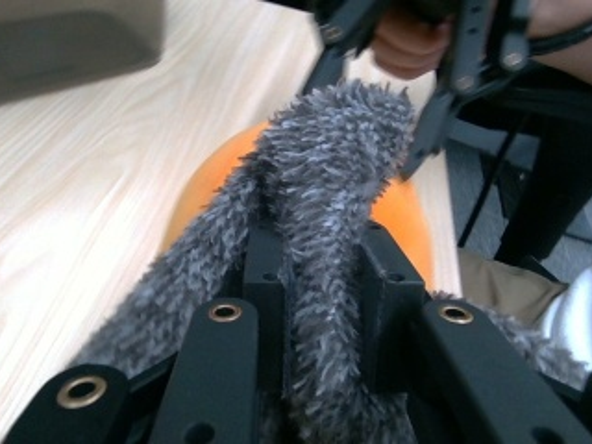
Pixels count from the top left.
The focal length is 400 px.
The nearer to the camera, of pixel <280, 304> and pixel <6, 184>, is pixel <280, 304>.
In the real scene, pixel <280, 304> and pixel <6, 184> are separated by 24.1cm, point to point.
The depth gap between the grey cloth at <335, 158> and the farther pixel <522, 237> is 42.6cm.
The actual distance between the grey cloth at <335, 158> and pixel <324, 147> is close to 0.4cm.
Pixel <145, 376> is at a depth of 6.5cm.
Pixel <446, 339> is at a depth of 6.5cm.
